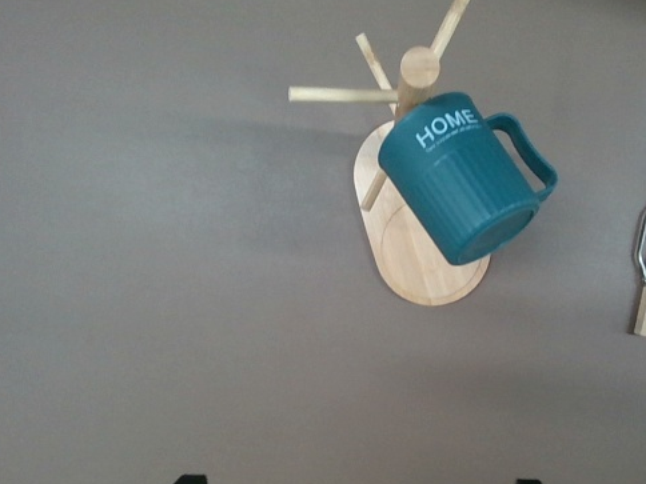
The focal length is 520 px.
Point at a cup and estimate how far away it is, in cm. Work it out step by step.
Position in the image: (442, 155)
Endpoints: (418, 105), (516, 235)
Apparent size = sqrt((516 - 418)^2 + (235 - 105)^2) = 163 px
Real size: about 11.3 cm
Depth = focal length * real size / apparent size = 520 * 11.3 / 163 = 36.0 cm
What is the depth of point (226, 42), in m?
0.577
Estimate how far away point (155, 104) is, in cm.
58.2
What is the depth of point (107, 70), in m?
0.575
